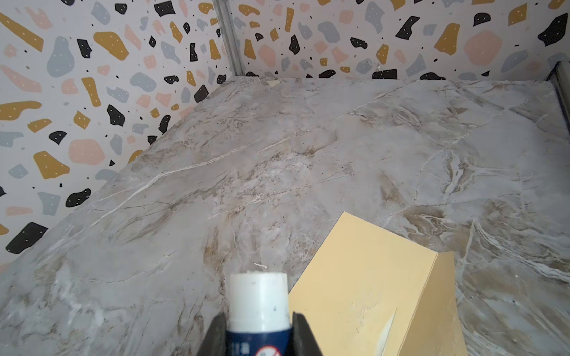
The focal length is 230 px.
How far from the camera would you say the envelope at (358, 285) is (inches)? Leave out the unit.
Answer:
10
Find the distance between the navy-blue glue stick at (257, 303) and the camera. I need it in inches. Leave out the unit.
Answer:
3
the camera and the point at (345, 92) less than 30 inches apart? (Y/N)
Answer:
Y
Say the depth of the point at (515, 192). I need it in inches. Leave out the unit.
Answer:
12
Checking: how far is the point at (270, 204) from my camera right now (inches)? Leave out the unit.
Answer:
14
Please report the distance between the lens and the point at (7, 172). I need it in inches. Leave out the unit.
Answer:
13
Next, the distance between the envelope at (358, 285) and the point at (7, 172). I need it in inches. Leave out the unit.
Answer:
22
